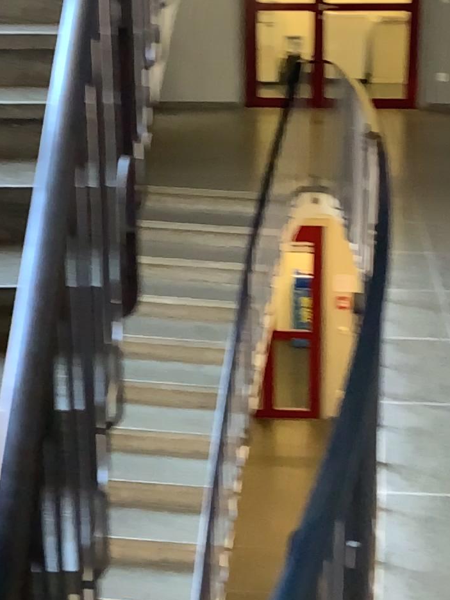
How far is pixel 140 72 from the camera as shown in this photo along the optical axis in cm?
284

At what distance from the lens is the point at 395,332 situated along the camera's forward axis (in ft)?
14.8

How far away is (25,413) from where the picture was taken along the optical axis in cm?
127

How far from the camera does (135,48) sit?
2.82 m

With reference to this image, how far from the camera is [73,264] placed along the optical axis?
60.9 inches

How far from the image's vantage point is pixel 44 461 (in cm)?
139

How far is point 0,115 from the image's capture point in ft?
8.98

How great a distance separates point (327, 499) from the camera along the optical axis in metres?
1.81

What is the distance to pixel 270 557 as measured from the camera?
49.6 inches
